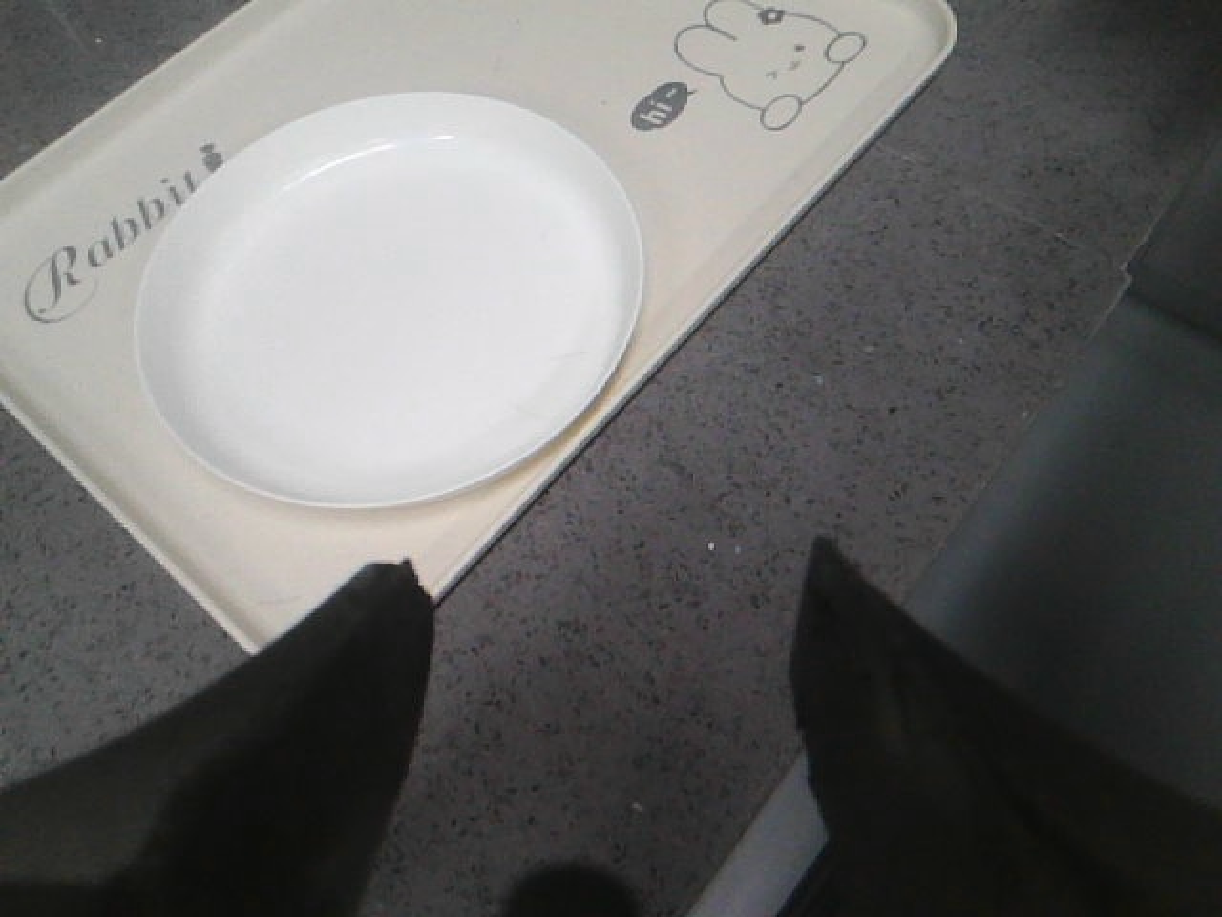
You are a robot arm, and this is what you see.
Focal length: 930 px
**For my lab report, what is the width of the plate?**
approximately 0.182 metres

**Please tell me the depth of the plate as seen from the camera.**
approximately 0.356 metres

